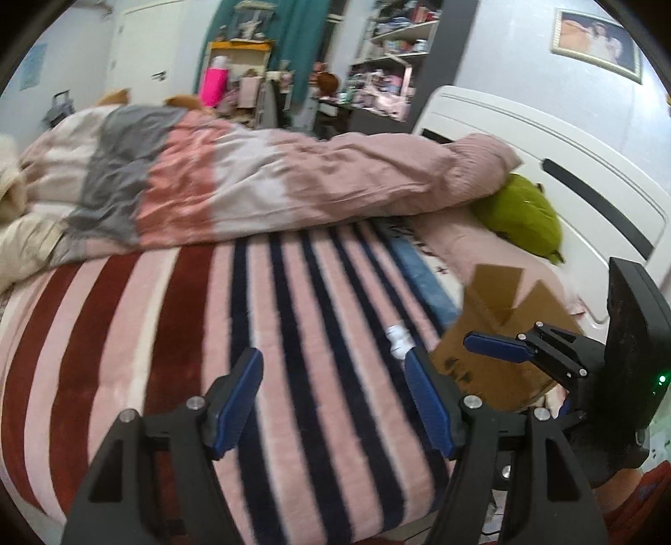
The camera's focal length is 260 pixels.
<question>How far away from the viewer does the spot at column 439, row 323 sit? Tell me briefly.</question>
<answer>Depth: 44.2 centimeters.</answer>
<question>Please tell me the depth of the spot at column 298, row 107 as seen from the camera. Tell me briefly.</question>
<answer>Depth: 222.0 centimeters.</answer>
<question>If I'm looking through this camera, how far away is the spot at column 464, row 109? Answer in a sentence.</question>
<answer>The camera is 95.1 centimeters from the spot at column 464, row 109.</answer>
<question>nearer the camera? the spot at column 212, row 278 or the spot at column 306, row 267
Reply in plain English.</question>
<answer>The spot at column 212, row 278, by the look of it.</answer>
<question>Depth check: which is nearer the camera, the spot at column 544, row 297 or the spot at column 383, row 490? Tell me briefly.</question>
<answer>Should be the spot at column 383, row 490.</answer>
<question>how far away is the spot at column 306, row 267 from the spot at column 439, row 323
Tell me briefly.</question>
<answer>26.7 centimeters or so.</answer>
